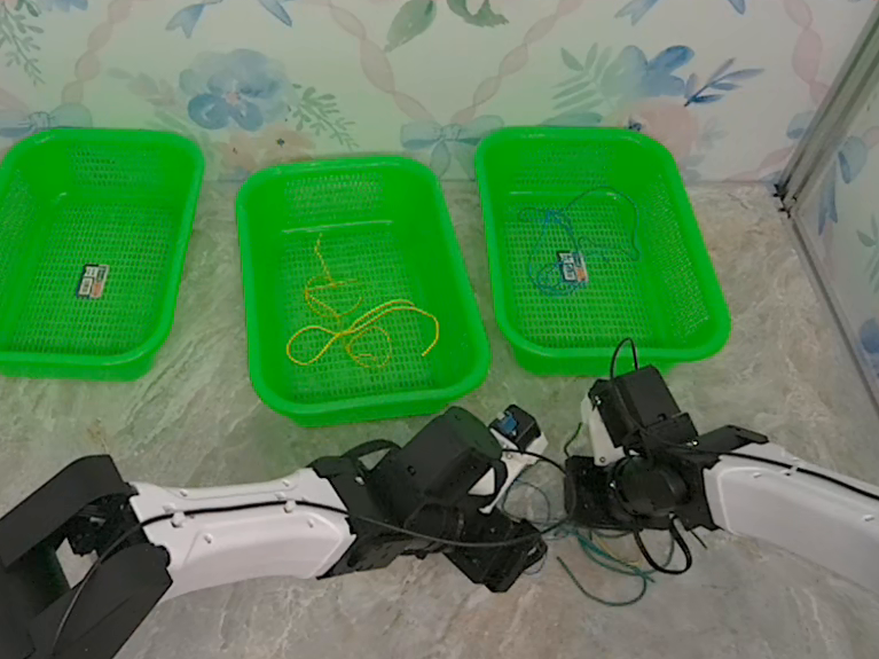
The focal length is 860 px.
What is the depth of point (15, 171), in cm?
113.8
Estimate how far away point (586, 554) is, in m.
0.894
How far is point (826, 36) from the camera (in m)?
1.075
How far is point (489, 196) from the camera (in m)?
1.101
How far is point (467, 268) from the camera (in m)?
1.007
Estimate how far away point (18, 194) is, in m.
1.137
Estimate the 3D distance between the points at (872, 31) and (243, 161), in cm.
82.1
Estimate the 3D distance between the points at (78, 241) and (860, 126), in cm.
105.0
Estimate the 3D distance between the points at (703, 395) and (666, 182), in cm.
28.1
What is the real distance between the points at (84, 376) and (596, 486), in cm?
60.4
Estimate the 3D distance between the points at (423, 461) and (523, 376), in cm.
40.4
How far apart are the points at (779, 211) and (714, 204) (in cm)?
9.9
